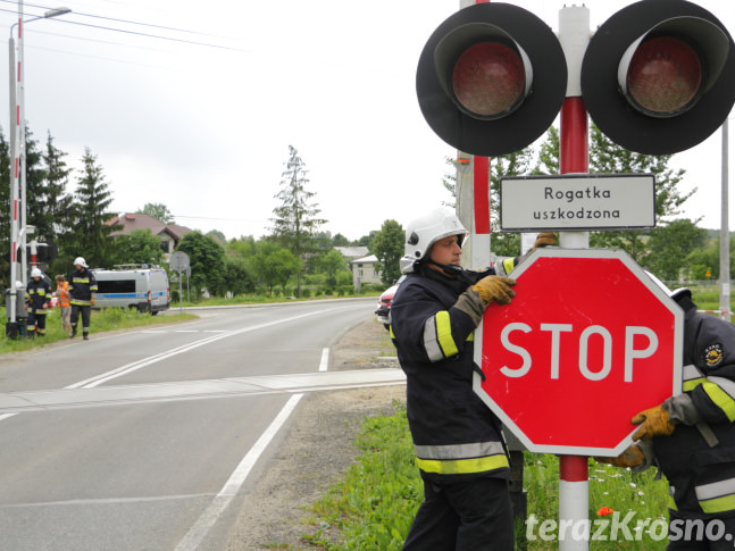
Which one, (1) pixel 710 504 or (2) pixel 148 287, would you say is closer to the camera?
(1) pixel 710 504

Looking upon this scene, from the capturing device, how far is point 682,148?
7.52 feet

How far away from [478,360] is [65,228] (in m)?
58.7

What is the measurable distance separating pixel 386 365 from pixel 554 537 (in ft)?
29.9

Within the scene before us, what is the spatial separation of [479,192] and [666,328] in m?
3.00

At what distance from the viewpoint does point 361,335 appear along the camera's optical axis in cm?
1994

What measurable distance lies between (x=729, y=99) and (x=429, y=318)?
1.29m

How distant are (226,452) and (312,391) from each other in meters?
3.55

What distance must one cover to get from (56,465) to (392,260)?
72.2m

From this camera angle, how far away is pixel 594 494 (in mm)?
4241

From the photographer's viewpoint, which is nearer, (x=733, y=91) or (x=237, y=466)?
(x=733, y=91)

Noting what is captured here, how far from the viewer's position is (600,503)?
412 cm

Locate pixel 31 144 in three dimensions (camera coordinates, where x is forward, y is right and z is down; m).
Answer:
(53.29, -27.62, -10.73)

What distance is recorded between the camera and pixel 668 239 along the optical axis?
19635 mm

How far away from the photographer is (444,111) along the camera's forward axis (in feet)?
7.98

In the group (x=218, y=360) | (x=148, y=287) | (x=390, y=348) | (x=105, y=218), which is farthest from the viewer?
(x=105, y=218)

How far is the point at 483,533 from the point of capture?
102 inches

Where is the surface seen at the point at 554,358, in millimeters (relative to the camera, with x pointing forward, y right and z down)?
(2111, 603, 267)

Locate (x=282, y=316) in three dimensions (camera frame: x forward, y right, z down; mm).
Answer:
(29462, -3848, 1849)

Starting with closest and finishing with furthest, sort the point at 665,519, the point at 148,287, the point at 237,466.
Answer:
the point at 665,519 → the point at 237,466 → the point at 148,287

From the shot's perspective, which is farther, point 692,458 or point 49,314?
point 49,314

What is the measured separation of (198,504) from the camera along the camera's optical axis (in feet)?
16.3

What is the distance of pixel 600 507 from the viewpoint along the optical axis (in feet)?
13.4
